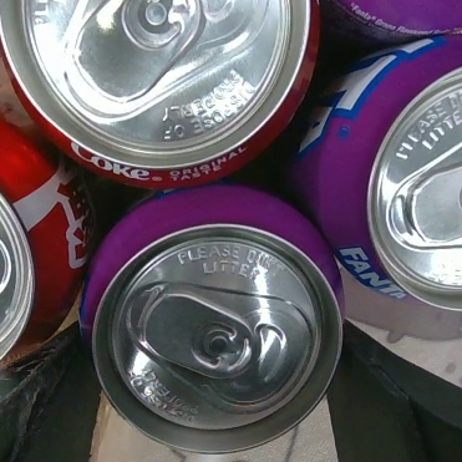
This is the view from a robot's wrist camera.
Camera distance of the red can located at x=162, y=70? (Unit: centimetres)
8.8
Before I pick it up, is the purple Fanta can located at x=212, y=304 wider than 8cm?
no
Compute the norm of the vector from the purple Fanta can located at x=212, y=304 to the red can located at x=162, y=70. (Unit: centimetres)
4.7
